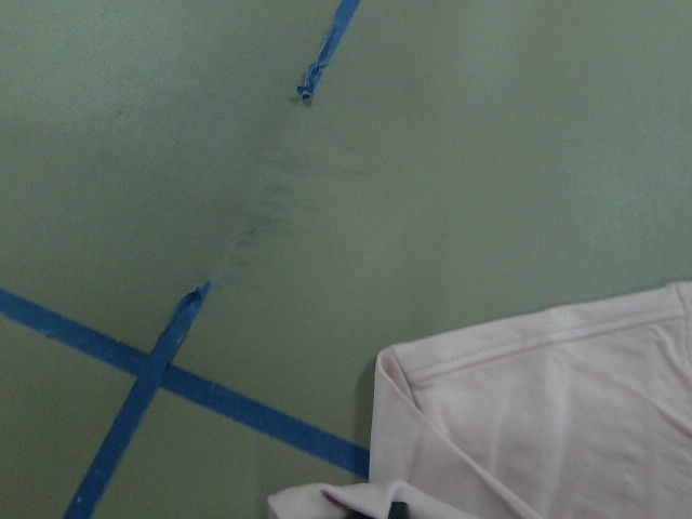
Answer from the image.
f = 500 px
Tell me whether the surface at column 224, row 183 is closer to the camera than the surface at column 167, row 418.
a: No
b: Yes
=> a
Camera distance of the pink shoulder at column 562, row 423?
a: 20.4 centimeters
b: 42.6 centimeters
=> a
From the surface at column 224, row 183, how far is the surface at column 271, row 306?
a: 9.7 centimeters
b: 14.0 centimeters
c: 6.7 centimeters
=> c
Is the distance from the camera to the surface at column 271, row 306 greater than the distance to the surface at column 94, row 89?
a: No
b: Yes
=> a
Depth to the surface at column 449, row 364, please.
a: 5.7 centimeters
b: 21.3 centimeters
c: 11.0 centimeters
d: 2.9 centimeters
=> b
Give the depth of the surface at column 216, row 300 relative to the camera.
a: 12.8 centimeters
b: 22.4 centimeters
=> b
How far does the camera sit from the surface at column 527, row 315?
a: 15.2 centimeters
b: 22.2 centimeters
=> b
